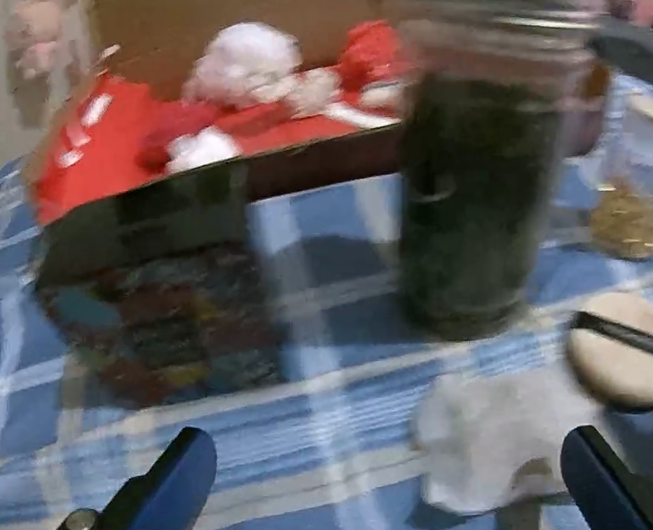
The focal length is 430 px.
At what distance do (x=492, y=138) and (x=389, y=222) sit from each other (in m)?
0.103

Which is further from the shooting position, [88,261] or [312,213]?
[312,213]

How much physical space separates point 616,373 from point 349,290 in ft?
0.361

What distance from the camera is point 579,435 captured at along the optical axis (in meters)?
0.087

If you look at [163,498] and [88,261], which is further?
[88,261]

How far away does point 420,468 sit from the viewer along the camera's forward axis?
0.385 ft

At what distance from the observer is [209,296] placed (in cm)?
11.4

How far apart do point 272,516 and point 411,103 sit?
126 millimetres

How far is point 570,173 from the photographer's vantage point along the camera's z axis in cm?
23.7

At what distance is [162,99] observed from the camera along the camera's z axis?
396mm

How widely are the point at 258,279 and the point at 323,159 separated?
0.350ft

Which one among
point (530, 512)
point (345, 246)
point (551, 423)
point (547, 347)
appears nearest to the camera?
point (530, 512)

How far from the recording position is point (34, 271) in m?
0.214

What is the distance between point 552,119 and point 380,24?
0.321 m

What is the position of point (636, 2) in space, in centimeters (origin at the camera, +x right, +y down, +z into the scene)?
(94.7, -90.5, 93.1)

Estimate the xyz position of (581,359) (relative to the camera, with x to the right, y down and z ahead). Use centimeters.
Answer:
(9.0, 3.2, 13.0)

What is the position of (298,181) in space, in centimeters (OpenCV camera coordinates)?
(-1.5, -4.1, 21.2)

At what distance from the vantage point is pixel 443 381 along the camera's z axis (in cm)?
13.8

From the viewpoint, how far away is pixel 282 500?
11.4 cm

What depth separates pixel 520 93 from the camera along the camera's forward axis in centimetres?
9.4

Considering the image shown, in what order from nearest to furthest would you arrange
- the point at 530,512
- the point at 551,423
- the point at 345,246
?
the point at 530,512
the point at 551,423
the point at 345,246

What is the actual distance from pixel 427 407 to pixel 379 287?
0.195 ft

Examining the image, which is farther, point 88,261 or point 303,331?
point 303,331
